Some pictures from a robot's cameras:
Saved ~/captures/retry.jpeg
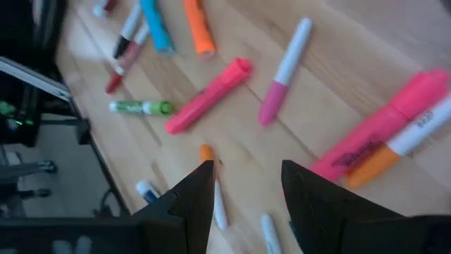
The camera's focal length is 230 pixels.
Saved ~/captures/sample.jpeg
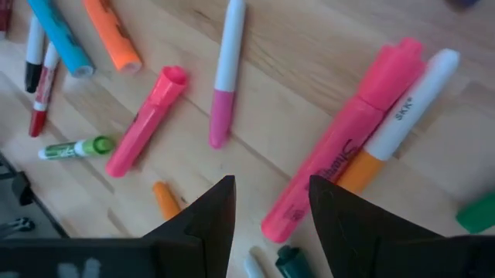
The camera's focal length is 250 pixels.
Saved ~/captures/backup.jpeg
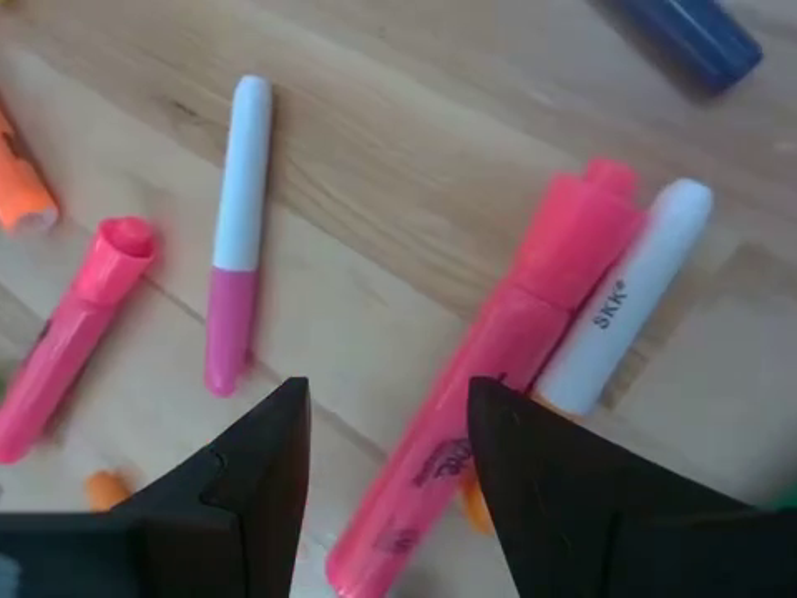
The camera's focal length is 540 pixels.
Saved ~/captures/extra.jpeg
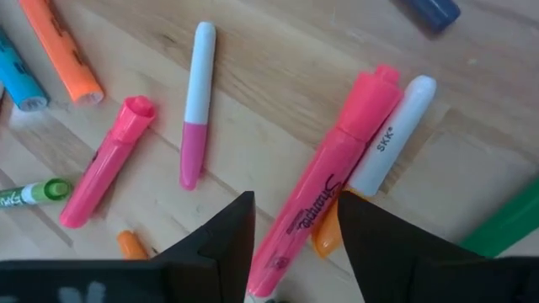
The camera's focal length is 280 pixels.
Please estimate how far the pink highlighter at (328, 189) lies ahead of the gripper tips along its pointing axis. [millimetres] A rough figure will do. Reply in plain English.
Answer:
That'd be 8mm.
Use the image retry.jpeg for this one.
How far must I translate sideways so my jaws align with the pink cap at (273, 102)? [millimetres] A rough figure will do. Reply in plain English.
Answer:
Just about 28mm to the right.
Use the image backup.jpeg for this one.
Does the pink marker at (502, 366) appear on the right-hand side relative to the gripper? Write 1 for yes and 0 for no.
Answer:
1
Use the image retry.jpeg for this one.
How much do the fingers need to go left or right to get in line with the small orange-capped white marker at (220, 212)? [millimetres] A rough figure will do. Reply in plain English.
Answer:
16mm to the left, roughly.
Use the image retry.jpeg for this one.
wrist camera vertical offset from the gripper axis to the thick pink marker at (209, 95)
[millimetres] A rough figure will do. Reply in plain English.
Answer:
Should be 8mm up.
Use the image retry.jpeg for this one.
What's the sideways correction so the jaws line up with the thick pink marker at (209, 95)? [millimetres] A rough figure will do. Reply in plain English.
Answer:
27mm to the left, approximately.
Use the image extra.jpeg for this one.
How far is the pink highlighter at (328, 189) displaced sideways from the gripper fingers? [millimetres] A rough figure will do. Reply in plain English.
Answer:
For the pink highlighter at (328, 189): 14mm to the right.
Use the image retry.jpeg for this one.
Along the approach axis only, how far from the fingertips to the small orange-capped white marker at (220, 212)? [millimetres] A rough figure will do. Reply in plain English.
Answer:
Around 93mm to go.
